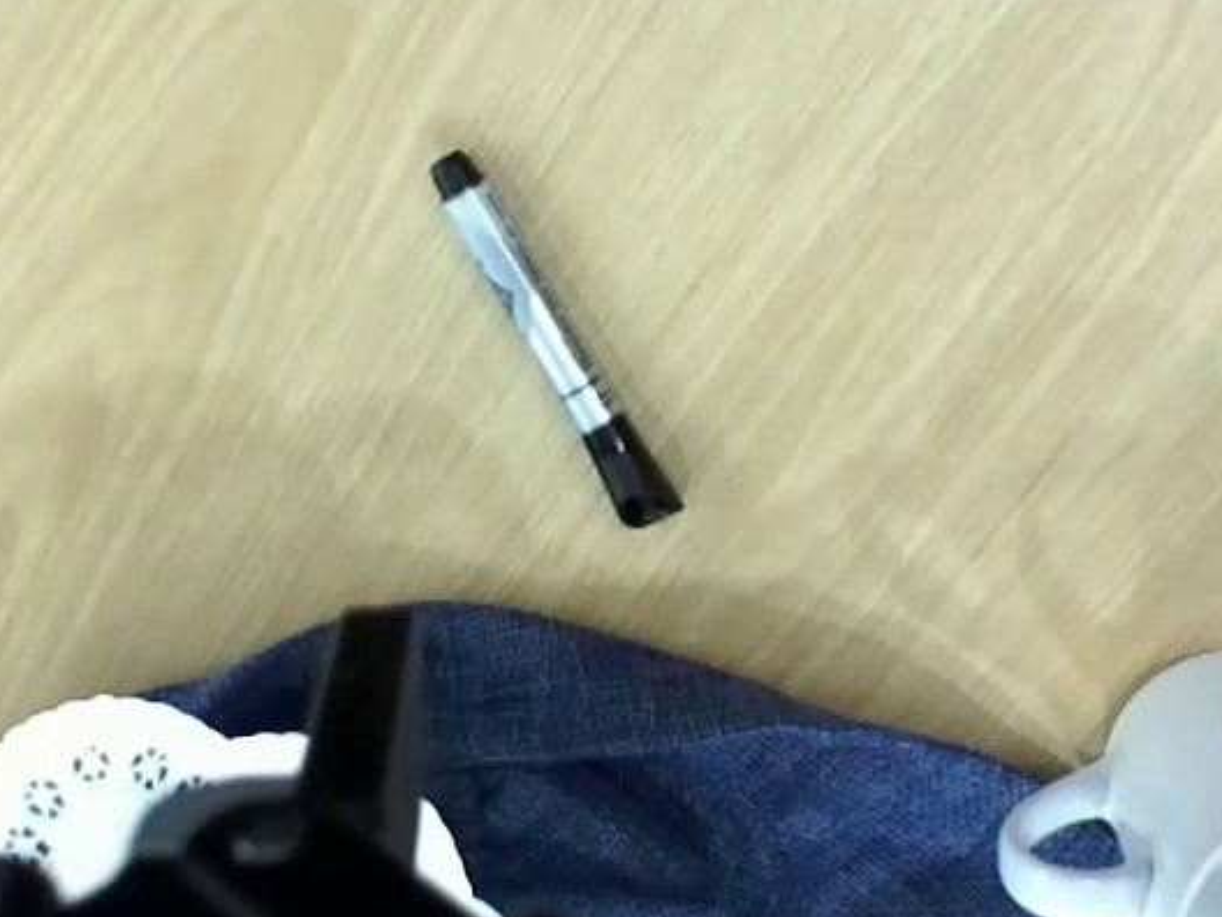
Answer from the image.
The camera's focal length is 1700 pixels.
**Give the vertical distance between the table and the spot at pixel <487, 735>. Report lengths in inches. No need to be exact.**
1 in

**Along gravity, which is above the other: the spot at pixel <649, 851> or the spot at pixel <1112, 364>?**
the spot at pixel <649, 851>

